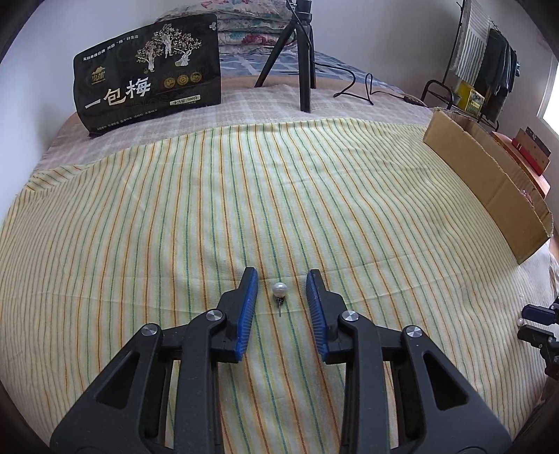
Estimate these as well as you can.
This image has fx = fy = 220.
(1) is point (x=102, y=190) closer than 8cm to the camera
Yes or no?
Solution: No
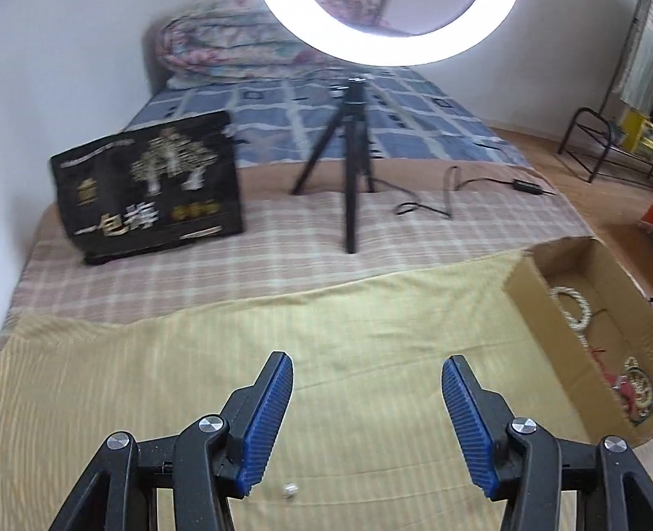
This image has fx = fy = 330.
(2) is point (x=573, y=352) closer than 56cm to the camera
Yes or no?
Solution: Yes
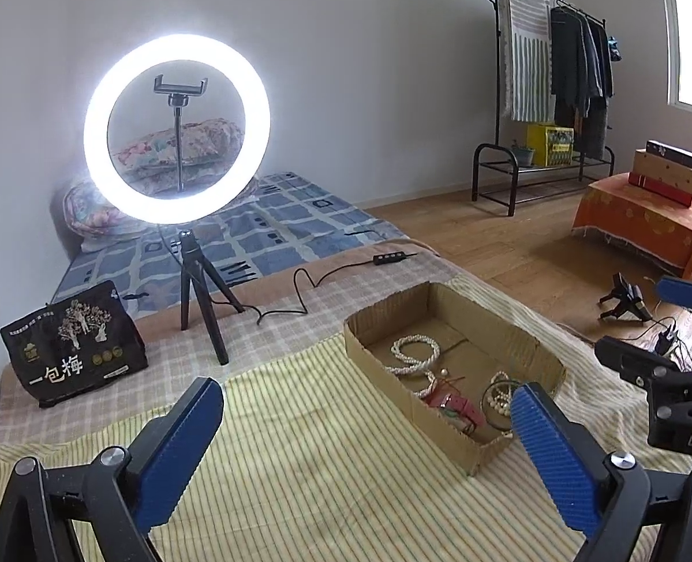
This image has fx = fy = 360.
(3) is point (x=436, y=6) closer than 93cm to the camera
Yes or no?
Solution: No
